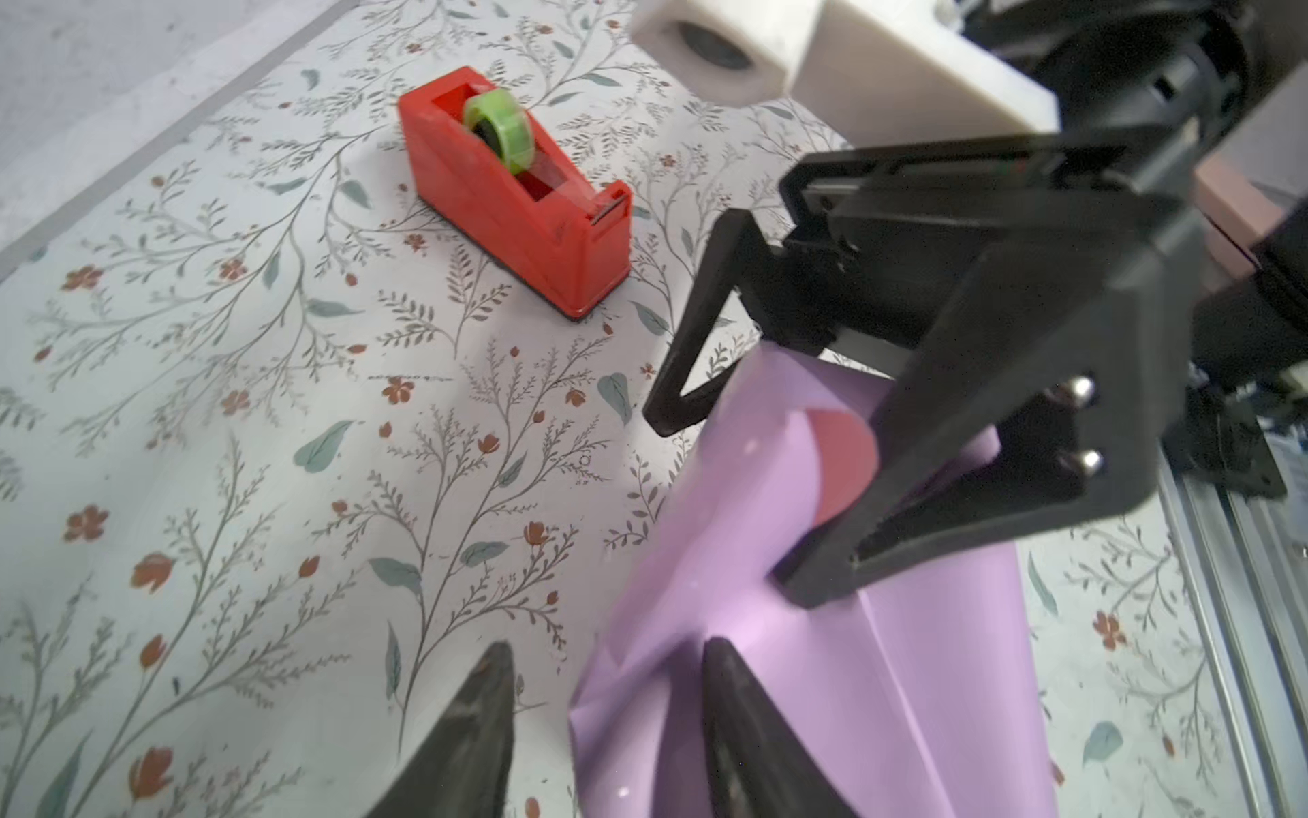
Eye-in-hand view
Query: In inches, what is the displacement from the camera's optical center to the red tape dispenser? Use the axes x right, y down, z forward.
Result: (-2.4, -4.4, 10.3)
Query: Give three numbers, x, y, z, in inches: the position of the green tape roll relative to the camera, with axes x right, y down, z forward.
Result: (-2.8, -5.9, 10.3)
